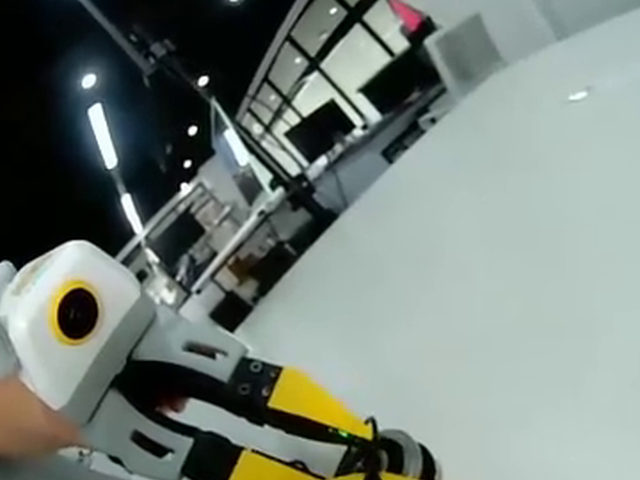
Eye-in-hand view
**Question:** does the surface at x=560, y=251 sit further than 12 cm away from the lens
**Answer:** Yes.

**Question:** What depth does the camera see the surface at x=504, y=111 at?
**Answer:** It's 52 cm away.

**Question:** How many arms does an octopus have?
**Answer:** Eight arms

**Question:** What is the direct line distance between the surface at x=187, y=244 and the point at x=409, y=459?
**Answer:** About 368 cm.

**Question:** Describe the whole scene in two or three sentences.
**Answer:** The tilted view shows a white and grey device with yellow and black arms held over a large, pale, mostly bare surface. Behind it is an office or lab space with monitors, desks and a framed glass wall. The ceiling is dark, with bright strip lights and small round lights.

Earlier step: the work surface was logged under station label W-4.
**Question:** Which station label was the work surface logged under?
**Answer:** Station W-4

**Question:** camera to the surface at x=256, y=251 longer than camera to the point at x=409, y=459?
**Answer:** Yes.

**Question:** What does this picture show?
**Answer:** It shows a hand-held gripper device with yellow fingers over a pale surface in a room with desks and monitors.

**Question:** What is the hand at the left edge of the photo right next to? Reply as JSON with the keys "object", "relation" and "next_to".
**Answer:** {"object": "hand", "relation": "next to", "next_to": "white and grey device with a yellow-ringed lens"}

